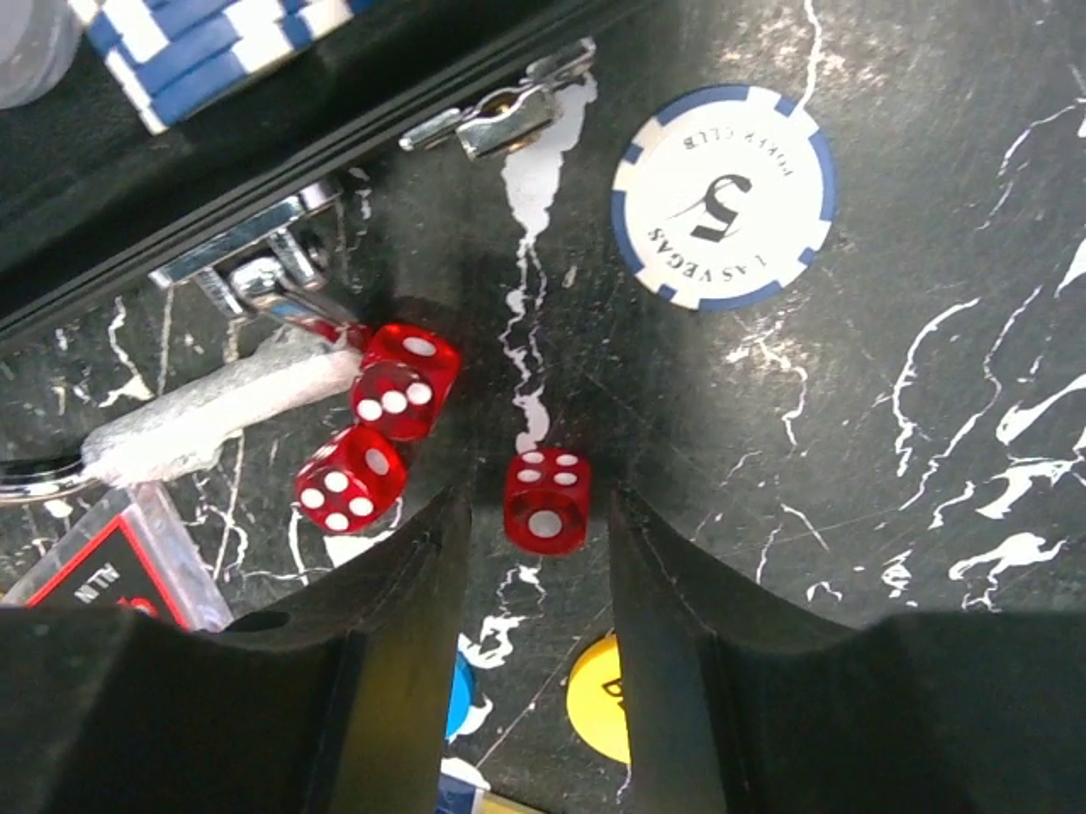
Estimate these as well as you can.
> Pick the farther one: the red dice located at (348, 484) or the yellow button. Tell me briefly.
The yellow button.
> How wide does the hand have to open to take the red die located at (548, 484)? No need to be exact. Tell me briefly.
About 2cm across.
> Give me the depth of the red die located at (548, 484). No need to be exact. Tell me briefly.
Estimated at 14cm.
